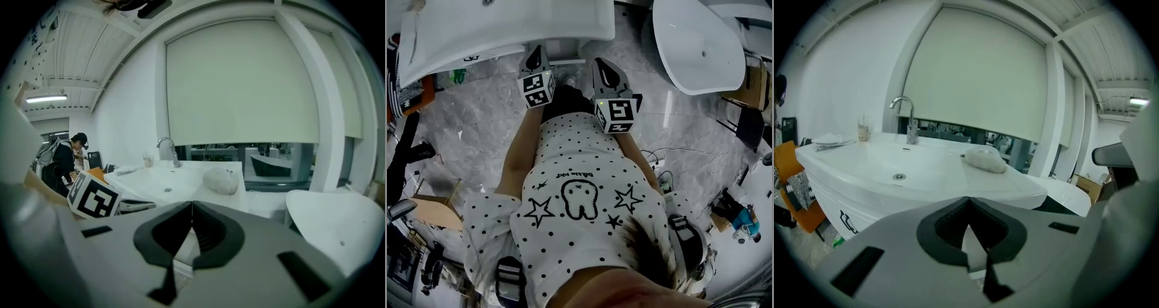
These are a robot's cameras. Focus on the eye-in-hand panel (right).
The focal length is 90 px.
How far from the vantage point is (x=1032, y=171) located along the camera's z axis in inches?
39.97

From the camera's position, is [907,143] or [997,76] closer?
[907,143]

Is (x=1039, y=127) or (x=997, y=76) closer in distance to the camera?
(x=997, y=76)

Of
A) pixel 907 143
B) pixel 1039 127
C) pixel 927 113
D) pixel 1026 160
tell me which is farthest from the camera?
pixel 1026 160

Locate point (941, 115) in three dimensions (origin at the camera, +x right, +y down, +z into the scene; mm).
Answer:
(-221, -315, 712)

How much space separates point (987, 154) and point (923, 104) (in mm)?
669

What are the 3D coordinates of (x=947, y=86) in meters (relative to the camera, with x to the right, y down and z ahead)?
(-0.160, -0.561, 0.651)

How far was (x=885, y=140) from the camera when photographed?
1.510 ft

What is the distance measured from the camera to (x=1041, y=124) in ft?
2.994

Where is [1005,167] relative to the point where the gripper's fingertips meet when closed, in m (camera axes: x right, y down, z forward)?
(0.145, 0.007, 0.240)

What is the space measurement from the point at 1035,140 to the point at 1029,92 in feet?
1.815

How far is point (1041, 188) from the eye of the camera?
210 millimetres

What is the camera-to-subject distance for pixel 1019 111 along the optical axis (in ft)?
2.693

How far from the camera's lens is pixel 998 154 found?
367mm

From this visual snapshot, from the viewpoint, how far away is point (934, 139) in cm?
59.3

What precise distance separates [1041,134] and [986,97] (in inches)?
32.60

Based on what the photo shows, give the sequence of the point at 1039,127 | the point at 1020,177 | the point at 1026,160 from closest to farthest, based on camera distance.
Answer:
1. the point at 1020,177
2. the point at 1039,127
3. the point at 1026,160

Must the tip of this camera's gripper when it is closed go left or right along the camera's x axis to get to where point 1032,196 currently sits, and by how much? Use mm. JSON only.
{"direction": "right", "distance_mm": 146}

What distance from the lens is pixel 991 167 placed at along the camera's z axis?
32.9 cm

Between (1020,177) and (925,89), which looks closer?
(1020,177)

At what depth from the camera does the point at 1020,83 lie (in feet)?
2.416

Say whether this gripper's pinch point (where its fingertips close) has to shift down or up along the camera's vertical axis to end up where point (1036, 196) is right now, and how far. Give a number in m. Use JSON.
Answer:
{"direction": "down", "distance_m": 0.054}

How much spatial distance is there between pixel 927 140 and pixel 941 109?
30.6 cm

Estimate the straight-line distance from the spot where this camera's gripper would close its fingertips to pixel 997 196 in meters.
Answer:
0.072

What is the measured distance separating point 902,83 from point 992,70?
0.814m

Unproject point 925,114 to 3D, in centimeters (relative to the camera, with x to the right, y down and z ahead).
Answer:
(-34.5, -31.9, 68.7)

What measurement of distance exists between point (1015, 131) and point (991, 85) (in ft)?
1.709
